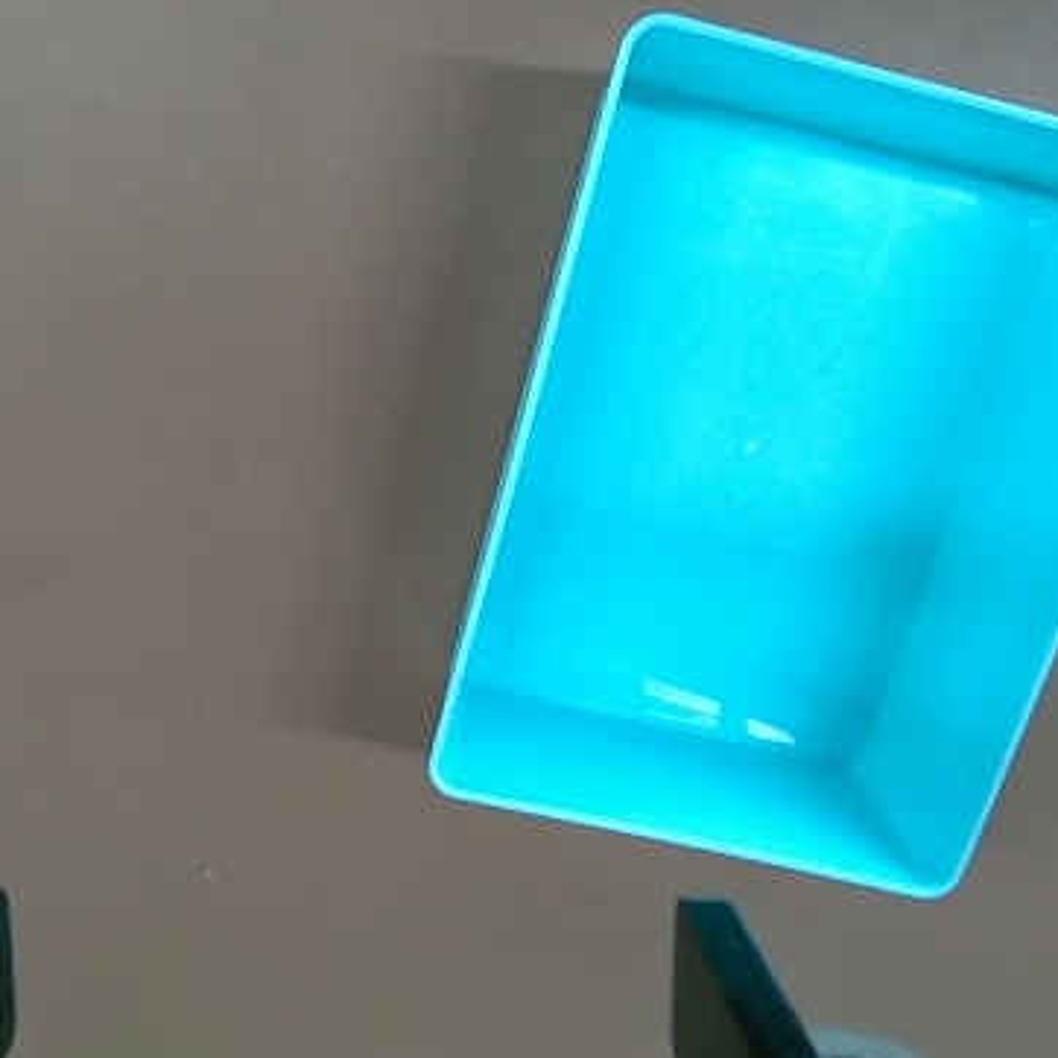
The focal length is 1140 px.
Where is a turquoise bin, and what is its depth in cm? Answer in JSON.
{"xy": [872, 317], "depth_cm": 53.1}
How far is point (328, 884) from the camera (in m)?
0.614
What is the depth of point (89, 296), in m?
0.533
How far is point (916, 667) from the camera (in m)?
0.554
